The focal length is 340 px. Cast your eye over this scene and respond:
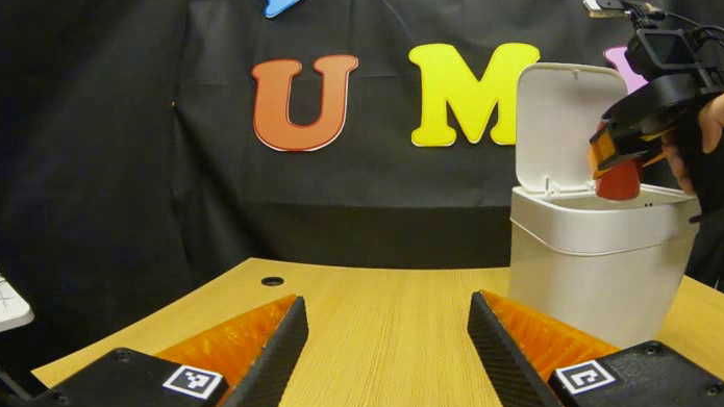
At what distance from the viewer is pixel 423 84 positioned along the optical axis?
74.9 cm

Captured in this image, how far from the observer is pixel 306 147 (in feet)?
2.708

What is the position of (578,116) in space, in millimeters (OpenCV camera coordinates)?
(299, -131, 375)

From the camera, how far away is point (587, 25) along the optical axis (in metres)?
0.625

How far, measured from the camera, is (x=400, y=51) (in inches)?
29.48

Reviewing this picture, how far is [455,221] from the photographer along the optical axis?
75.9 centimetres

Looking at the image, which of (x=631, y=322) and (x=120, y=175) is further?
(x=120, y=175)

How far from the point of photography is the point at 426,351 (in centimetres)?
43.9

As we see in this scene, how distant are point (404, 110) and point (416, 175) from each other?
18.0 cm

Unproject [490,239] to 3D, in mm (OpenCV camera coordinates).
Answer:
(301, 104, 747)

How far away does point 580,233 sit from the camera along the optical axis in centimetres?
23.4

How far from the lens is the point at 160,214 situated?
2.770ft

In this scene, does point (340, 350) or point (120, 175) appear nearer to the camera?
point (340, 350)

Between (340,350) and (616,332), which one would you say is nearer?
(616,332)

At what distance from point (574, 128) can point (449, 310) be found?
15.88 inches

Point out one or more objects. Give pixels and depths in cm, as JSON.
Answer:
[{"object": "open garbage bin", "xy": [599, 259], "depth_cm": 22.8}]

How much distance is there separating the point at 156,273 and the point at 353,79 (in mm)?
830

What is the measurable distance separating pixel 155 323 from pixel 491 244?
730 mm
